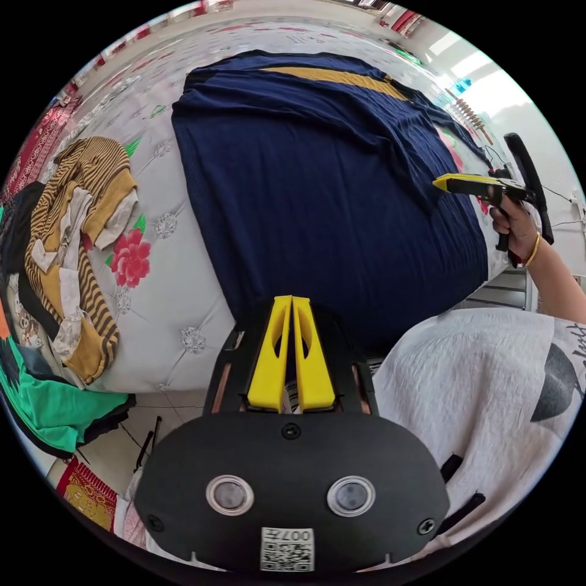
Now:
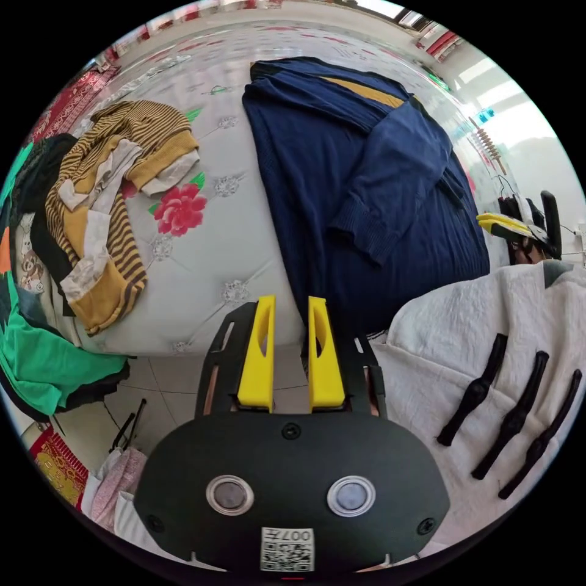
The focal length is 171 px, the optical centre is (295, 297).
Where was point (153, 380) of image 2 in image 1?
[163, 397]
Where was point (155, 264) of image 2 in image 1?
[121, 317]
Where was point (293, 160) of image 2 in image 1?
[229, 178]
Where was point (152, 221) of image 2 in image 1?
[110, 274]
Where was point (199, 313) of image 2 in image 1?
[167, 359]
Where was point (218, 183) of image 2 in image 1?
[157, 223]
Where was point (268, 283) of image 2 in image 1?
[220, 327]
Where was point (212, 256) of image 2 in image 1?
[165, 305]
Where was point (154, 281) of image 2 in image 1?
[124, 333]
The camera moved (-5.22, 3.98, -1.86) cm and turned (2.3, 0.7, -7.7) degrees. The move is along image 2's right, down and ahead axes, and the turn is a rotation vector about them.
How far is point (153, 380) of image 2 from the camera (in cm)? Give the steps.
Match in image 1: (163, 397)
Lens distortion: too large to triangulate
Depth by eye: about 83.1 cm
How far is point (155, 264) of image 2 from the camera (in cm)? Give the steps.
Match in image 1: (121, 317)
Lens distortion: too large to triangulate
Depth by eye: about 15.9 cm
